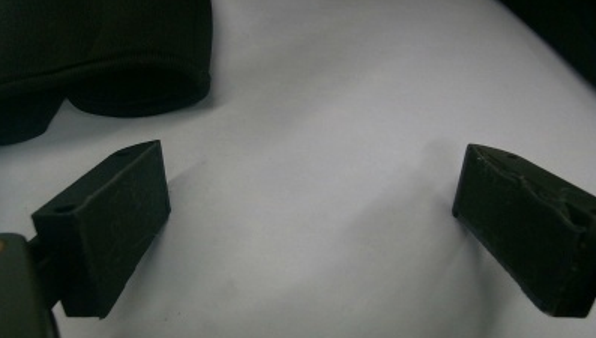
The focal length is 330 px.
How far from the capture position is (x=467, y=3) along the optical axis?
14.3 cm

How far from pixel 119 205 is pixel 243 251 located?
3.9 centimetres

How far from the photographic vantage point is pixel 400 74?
126 mm

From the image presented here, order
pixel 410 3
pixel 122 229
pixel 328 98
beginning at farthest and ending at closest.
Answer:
pixel 410 3 > pixel 328 98 > pixel 122 229

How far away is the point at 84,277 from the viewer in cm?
6.0

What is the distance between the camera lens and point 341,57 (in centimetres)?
12.7

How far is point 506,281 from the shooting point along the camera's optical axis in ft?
0.31

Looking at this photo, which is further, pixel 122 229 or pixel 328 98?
pixel 328 98

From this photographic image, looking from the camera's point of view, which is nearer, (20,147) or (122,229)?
(122,229)

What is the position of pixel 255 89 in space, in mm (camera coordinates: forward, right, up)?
(119, -15, 29)

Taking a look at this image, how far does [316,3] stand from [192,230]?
106 millimetres

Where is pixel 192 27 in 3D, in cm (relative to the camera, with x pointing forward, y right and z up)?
(10.9, -3.6, 4.8)

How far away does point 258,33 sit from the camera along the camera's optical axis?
0.427 ft

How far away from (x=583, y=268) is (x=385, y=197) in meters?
0.05

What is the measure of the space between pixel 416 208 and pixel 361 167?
2.2cm

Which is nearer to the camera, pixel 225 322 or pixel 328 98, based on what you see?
pixel 225 322

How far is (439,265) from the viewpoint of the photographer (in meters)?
0.10

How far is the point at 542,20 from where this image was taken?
0.462 feet

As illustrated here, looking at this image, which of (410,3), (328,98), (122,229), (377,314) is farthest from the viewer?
(410,3)

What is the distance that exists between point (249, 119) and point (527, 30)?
124 millimetres

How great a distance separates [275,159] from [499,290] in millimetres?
77

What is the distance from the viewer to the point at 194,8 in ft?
0.37

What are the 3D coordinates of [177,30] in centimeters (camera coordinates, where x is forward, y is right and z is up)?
(10.4, -3.9, 4.5)
